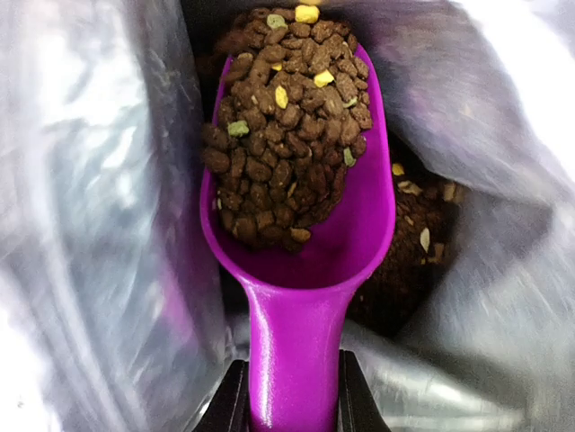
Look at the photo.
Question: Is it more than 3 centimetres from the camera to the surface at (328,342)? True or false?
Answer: True

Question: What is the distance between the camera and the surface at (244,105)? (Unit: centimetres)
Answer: 9.6

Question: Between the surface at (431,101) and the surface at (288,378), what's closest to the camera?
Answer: surface at (288,378)

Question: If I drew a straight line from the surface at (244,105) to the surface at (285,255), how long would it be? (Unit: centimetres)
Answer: 5.1

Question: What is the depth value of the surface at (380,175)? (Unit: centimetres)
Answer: 9.6

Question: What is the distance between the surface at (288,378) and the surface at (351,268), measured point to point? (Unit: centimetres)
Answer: 3.4

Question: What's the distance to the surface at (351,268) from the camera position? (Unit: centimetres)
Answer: 8.4

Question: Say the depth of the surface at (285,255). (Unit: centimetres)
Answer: 10.3

